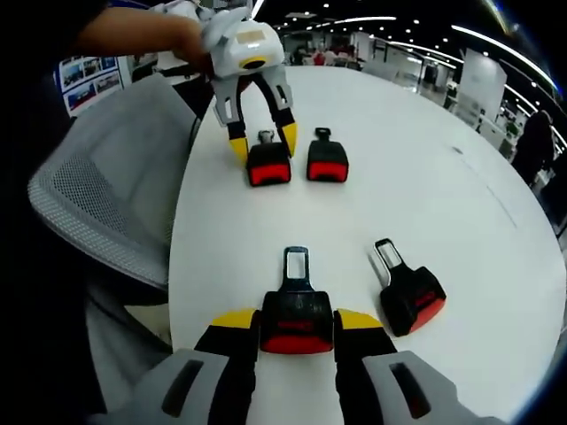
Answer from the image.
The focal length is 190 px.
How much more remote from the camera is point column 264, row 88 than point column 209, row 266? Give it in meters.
roughly 0.037 m

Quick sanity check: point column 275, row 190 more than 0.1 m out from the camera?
yes

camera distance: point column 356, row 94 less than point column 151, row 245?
no

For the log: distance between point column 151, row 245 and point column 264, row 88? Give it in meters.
roughly 0.246 m

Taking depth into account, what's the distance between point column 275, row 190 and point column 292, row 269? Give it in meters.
roughly 0.105 m

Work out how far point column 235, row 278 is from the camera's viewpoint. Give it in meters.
roughly 0.160 m

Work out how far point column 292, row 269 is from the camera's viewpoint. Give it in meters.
roughly 0.162 m

